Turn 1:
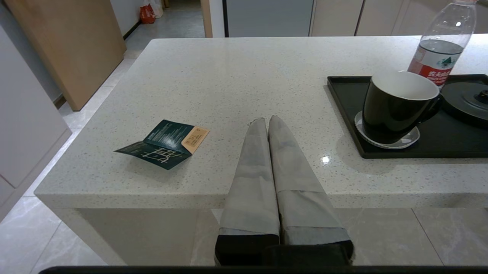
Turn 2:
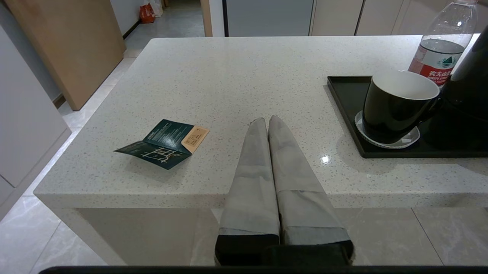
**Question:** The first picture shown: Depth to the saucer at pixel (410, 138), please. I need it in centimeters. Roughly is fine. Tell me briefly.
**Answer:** About 41 cm from the camera.

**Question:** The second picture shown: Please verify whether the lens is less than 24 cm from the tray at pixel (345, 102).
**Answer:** No.

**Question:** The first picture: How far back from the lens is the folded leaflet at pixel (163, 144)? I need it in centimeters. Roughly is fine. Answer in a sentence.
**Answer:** Its depth is about 42 cm.

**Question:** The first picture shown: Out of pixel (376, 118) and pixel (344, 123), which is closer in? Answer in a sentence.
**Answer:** Pixel (376, 118) is nearer the lens.

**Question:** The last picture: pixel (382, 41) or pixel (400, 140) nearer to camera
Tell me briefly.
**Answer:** Pixel (400, 140), I think.

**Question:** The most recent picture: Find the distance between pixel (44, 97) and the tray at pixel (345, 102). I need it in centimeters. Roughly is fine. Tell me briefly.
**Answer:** About 179 cm apart.

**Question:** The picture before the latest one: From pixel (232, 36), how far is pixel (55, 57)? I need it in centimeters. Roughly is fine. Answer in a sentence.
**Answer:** My estimate is 128 cm.

